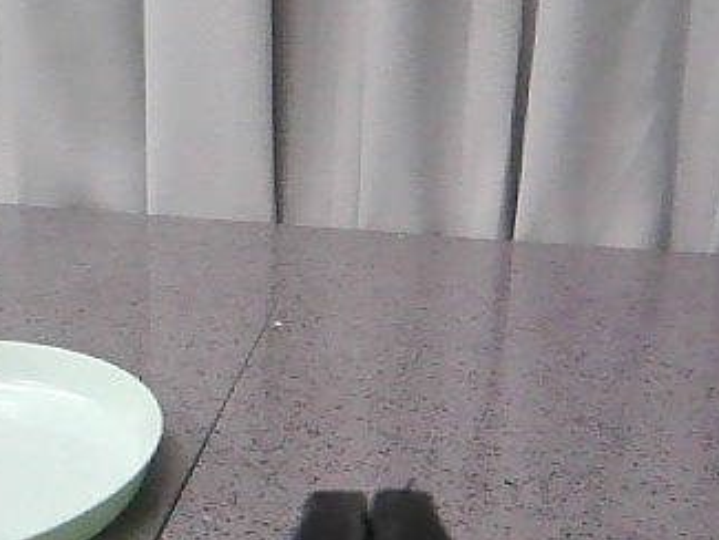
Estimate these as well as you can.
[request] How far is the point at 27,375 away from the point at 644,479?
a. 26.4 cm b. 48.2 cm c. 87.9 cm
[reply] a
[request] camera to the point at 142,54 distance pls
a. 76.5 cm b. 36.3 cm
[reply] a
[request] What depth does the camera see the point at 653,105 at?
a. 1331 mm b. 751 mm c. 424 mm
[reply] b
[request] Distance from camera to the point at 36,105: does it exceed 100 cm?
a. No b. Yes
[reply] a
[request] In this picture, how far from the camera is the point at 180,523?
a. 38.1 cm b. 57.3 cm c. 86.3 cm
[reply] a
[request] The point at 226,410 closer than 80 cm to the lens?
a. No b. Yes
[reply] b
